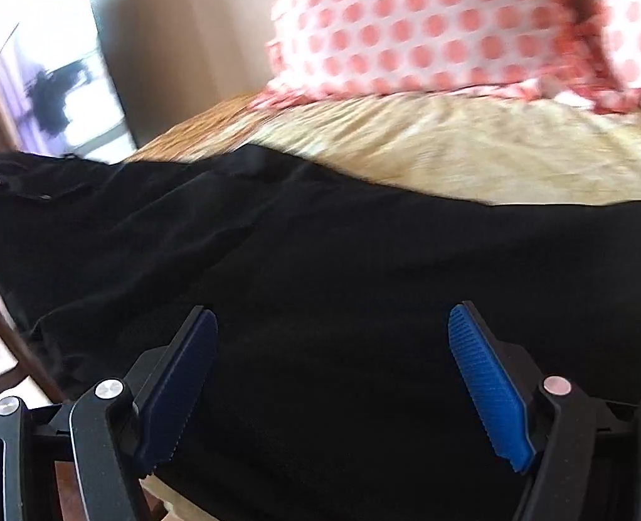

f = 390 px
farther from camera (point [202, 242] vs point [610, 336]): point [202, 242]
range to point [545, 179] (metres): 0.241
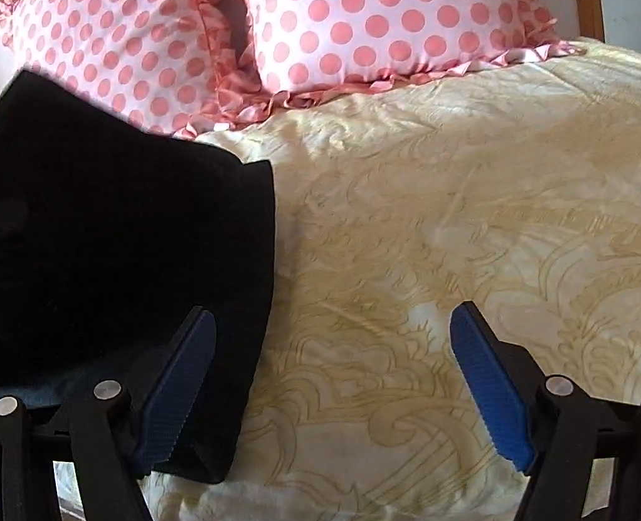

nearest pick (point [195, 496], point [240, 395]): point [195, 496]
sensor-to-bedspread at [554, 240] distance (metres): 0.169
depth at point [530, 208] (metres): 0.193
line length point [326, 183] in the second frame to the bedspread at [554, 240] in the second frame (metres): 0.166
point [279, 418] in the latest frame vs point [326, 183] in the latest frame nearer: point [279, 418] in the latest frame
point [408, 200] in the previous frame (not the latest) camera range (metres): 0.233
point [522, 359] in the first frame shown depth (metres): 0.085
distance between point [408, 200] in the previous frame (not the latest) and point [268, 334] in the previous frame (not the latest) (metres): 0.116
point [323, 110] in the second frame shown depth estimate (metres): 0.425
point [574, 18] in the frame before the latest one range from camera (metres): 0.338
